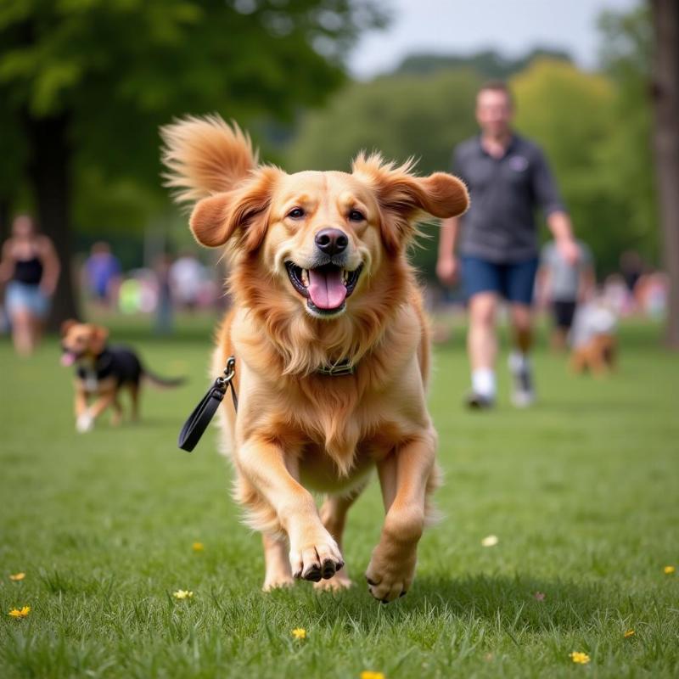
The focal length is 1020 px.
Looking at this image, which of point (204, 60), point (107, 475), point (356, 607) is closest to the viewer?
point (356, 607)

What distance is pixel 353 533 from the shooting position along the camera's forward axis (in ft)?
17.4

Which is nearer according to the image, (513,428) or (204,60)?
(513,428)

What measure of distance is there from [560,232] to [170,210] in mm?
33946

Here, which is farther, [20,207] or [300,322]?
[20,207]

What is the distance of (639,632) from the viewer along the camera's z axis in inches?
125

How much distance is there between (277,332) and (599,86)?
61.6 m

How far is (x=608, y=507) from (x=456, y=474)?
143 cm

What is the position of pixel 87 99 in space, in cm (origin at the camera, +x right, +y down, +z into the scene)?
(-544, -518, 2212)

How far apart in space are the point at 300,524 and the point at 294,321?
867 millimetres

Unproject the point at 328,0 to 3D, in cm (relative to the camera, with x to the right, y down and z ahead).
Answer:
(-27, -788, 2381)

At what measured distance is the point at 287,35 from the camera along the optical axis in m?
22.8

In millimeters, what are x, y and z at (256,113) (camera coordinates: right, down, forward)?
(-1841, -5031, 22781)

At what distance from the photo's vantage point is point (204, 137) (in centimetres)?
457

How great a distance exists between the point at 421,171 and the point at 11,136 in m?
19.5

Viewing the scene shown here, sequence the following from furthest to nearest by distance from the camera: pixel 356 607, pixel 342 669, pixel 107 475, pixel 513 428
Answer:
pixel 513 428 > pixel 107 475 > pixel 356 607 > pixel 342 669

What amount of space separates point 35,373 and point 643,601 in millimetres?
12587

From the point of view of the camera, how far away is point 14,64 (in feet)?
66.1

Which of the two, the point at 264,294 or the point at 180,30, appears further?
the point at 180,30

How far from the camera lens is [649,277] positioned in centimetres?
5528

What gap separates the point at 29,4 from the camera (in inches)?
787

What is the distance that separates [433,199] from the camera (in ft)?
13.4

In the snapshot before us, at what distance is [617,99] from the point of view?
44.1 metres
